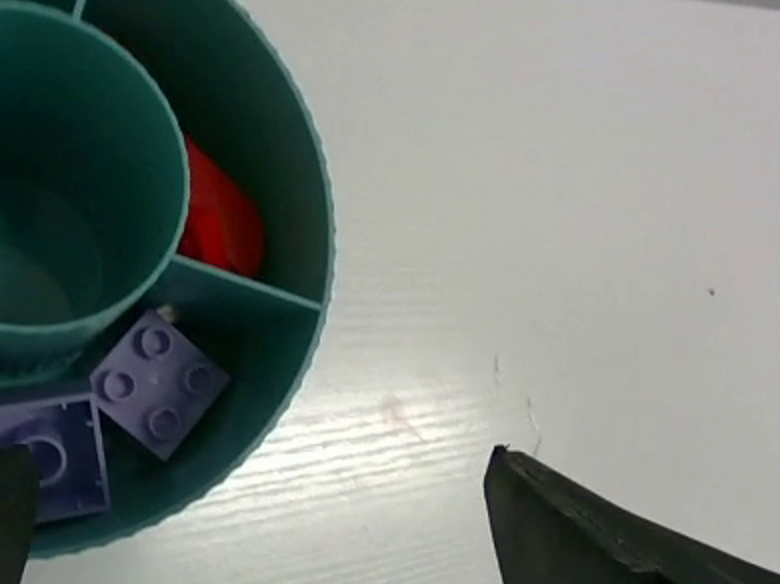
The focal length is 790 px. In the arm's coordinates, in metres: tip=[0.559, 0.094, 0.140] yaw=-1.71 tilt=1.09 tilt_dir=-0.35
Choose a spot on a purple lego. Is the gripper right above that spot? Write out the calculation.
Purple lego: at (155, 383)
Spot straight below the gripper: (212, 477)
Offset right in the picture ≈ -0.005 m
Offset up in the picture ≈ 0.029 m
Picture right, in the arm's axes = (cos(yaw), sin(yaw)) = (cos(-1.71), sin(-1.71)) = (-0.139, -0.990)
Picture up, in the arm's axes = (-sin(yaw), cos(yaw)) = (0.990, -0.139)
Move = offset right * picture right + offset up * picture up = -0.005 * (-0.139, -0.990) + 0.029 * (0.990, -0.139) = (0.029, 0.001) m
Target = tip + move = (0.559, 0.094) + (0.029, 0.001) = (0.588, 0.095) m
Distance to move = sqrt(0.029^2 + 0.001^2) = 0.029 m
Lined up (within 0.02 m)? 0.029 >= 0.02, so no
